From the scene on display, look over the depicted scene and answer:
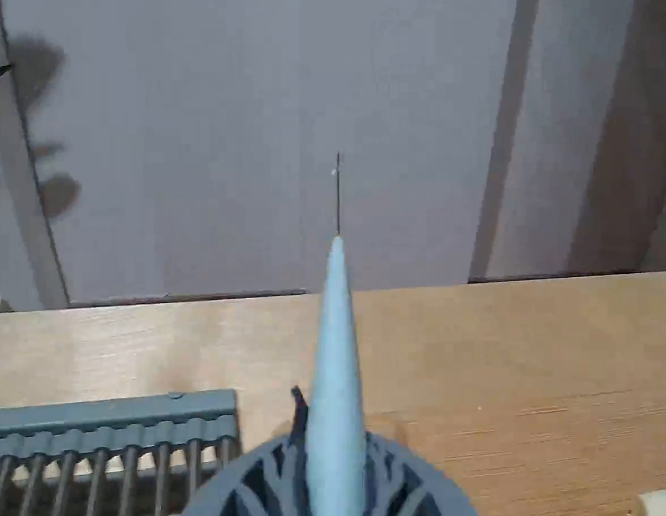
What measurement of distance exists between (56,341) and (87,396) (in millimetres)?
86

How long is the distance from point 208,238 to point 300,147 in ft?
1.36

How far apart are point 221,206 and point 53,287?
0.57 m

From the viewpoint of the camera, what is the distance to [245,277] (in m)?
1.83

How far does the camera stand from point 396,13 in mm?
1318

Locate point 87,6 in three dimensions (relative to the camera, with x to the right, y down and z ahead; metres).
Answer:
(-0.626, -0.645, 1.358)

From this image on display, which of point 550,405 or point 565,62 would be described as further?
point 565,62

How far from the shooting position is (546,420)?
390 mm

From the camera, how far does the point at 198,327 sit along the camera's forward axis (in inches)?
19.77

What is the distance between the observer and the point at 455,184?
1568 millimetres

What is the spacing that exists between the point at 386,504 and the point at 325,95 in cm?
140.1

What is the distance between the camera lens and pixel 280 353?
476 mm

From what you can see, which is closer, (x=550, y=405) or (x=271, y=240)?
(x=550, y=405)

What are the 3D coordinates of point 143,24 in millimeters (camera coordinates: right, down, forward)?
(-491, -608, 1401)

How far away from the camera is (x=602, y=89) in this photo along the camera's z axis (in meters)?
1.67

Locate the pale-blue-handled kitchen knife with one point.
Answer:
[336,418]

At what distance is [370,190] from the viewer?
5.126ft

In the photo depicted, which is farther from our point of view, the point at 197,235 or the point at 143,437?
the point at 197,235
